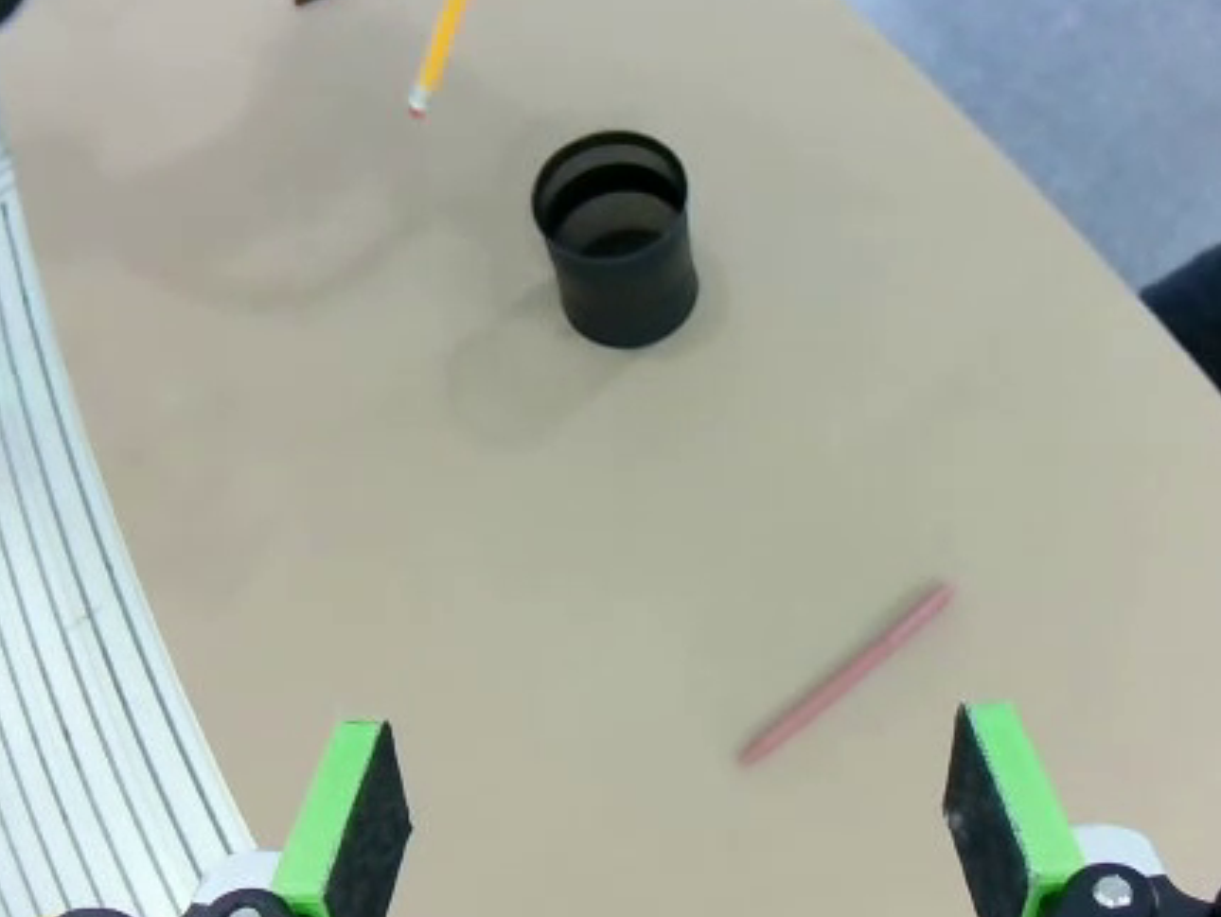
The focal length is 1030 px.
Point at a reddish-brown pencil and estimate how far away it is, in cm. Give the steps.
Pixel: (844, 671)
Opposite edges: (741, 764), (952, 587)
Size in pixels = √((952 − 741)² + (764 − 587)²) = 275 px
True size ≈ 14.3 cm
Depth = focal length × true size / size in pixels = 1030 × 14.3 / 275 = 53.6 cm
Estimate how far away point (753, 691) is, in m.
0.519
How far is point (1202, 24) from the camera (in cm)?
183.1
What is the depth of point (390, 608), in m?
0.552
